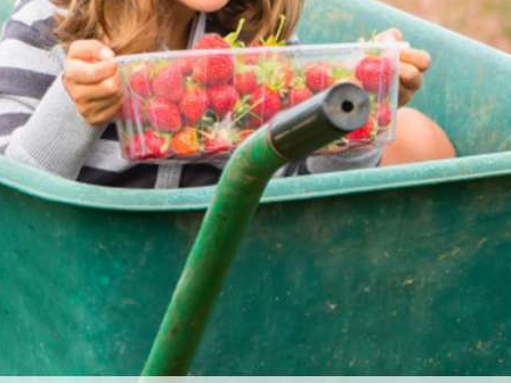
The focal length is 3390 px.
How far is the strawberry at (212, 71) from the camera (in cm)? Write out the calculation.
Endpoints: (193, 68), (234, 68)
Real size: about 3.5 cm
Size in the image = 234 - 193 = 41 px
Distance = focal length * real size / size in the image = 3390 * 3.5 / 41 = 289.4 cm
